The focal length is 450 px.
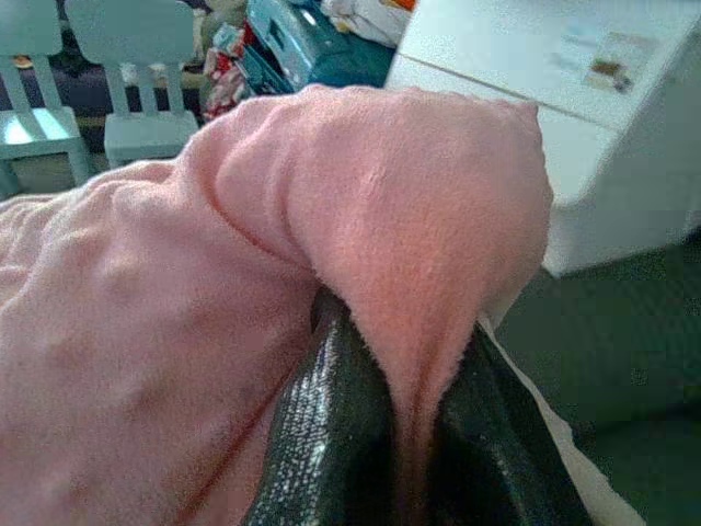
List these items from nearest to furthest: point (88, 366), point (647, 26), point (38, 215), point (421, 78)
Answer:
1. point (88, 366)
2. point (38, 215)
3. point (647, 26)
4. point (421, 78)

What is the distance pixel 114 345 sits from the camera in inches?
3.70

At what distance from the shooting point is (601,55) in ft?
1.318

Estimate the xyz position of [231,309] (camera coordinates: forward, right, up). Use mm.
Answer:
(97, -27, -10)

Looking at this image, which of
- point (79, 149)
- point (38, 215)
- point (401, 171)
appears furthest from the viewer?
point (79, 149)

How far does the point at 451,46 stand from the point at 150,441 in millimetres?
581

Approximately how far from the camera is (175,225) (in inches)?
4.00

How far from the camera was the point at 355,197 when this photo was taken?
74 millimetres

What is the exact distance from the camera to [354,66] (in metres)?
0.725

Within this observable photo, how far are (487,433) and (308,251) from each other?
0.044m

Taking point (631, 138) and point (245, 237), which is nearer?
point (245, 237)

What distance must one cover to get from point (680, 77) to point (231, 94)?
44.51 inches

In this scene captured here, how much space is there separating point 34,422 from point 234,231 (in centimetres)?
5.5

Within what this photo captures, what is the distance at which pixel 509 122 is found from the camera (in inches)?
3.66

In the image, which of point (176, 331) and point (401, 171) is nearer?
point (401, 171)

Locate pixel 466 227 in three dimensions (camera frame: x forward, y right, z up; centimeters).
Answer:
(6.7, 1.7, 0.5)

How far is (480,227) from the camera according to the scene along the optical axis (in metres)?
0.068

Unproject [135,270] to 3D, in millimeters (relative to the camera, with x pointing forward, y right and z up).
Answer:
(101, -50, -2)

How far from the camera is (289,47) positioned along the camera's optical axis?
2.713ft

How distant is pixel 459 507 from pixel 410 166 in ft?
0.165

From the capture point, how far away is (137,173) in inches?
5.06

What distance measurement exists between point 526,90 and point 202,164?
1.453 ft

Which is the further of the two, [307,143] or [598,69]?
[598,69]
